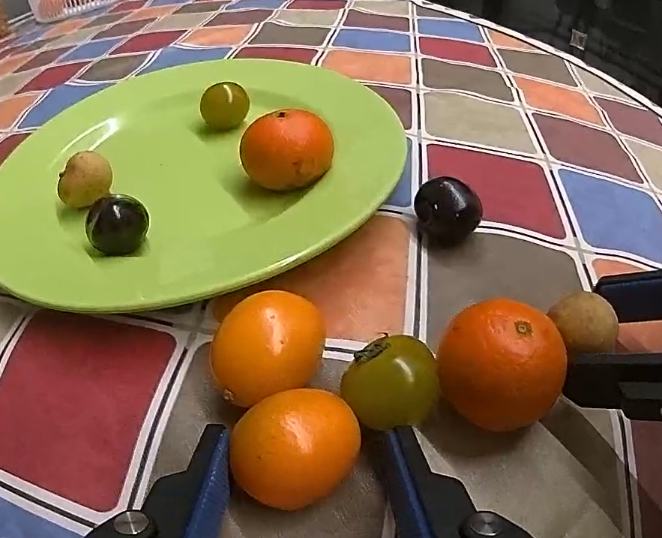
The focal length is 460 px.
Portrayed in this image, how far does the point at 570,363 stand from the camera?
0.410 feet

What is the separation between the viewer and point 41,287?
14.5cm

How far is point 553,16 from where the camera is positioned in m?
1.127

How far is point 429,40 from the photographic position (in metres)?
0.397

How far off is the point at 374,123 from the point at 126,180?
12.8 cm

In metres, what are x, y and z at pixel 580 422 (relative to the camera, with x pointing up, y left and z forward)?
(-0.049, -0.084, 0.131)

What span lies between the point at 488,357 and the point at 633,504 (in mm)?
75

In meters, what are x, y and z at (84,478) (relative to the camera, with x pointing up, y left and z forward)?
(-0.062, 0.075, 0.116)

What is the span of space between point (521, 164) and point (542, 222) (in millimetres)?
51

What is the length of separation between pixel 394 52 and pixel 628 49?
3.499 ft

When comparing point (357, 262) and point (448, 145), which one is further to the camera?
point (448, 145)

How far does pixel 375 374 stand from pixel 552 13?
1.449 meters

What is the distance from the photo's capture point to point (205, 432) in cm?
10.9

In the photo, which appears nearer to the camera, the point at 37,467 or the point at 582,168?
the point at 37,467

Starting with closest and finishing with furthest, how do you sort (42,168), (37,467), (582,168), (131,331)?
(37,467)
(131,331)
(42,168)
(582,168)

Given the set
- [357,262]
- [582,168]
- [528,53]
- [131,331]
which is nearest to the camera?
[131,331]

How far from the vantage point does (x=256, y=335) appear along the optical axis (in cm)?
12.2

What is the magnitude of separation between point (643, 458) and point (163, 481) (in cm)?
14.8

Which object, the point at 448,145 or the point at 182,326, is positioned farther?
the point at 448,145

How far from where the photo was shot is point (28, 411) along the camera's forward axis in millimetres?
130

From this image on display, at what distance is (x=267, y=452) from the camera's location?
0.101 meters

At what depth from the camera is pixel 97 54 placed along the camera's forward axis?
1.322ft

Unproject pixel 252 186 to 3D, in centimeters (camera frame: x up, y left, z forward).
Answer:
(3.8, 3.6, 20.8)
